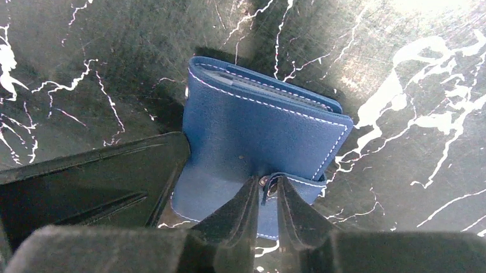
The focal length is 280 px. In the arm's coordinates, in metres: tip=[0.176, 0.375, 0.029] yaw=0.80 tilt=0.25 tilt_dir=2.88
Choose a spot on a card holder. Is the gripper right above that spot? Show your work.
Card holder: pixel (266, 130)
Where the gripper would land: (259, 159)
Offset right in the picture ≈ 0.005 m
Offset up in the picture ≈ 0.030 m
Picture right, in the arm's axes = (cos(yaw), sin(yaw)) = (cos(0.80), sin(0.80)) = (0.697, 0.717)
Picture up, in the arm's axes = (-sin(yaw), cos(yaw)) = (-0.717, 0.697)
Move = offset right × picture right + offset up × picture up = 0.005 × (0.697, 0.717) + 0.030 × (-0.717, 0.697) = (-0.018, 0.024) m
Target = tip + move = (0.176, 0.375) + (-0.018, 0.024) = (0.158, 0.399) m
Distance to move = √((-0.018)² + 0.024²) = 0.030 m
Lined up (within 0.02 m)? 0.030 ≥ 0.02, so no
